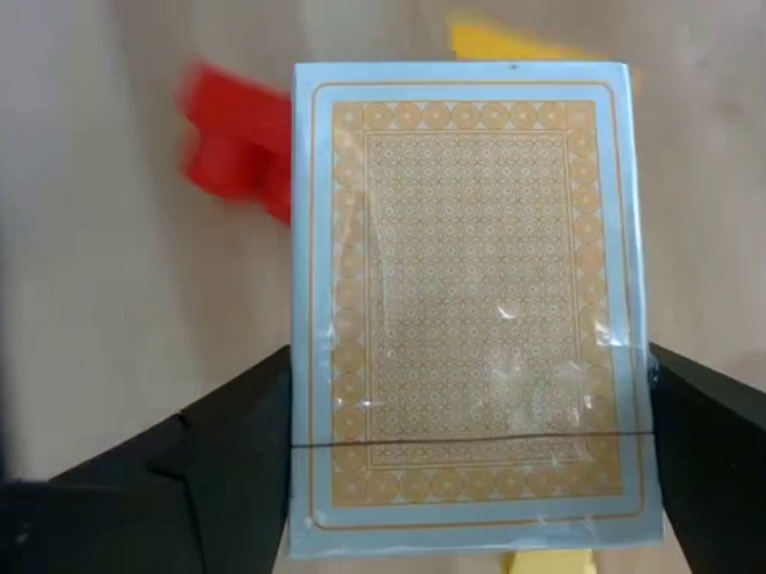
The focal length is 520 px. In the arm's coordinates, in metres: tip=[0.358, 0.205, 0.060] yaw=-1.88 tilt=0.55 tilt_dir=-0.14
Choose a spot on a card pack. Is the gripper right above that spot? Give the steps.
Card pack: pixel (463, 287)
Where the gripper would land: (479, 372)
Gap right in the picture ≈ -0.002 m
Gap up in the picture ≈ 0.014 m
Picture right, in the arm's axes = (cos(yaw), sin(yaw)) = (cos(-1.88), sin(-1.88)) = (-0.304, -0.953)
Picture up, in the arm's axes = (-sin(yaw), cos(yaw)) = (0.953, -0.304)
Move = gap right × picture right + gap up × picture up = -0.002 × (-0.304, -0.953) + 0.014 × (0.953, -0.304) = (0.014, -0.002) m
New position = tip + move = (0.358, 0.205) + (0.014, -0.002) = (0.372, 0.203) m
Distance to move = √(0.014² + (-0.002)²) = 0.014 m
Lined up (within 0.02 m)? 0.014 < 0.02, so yes
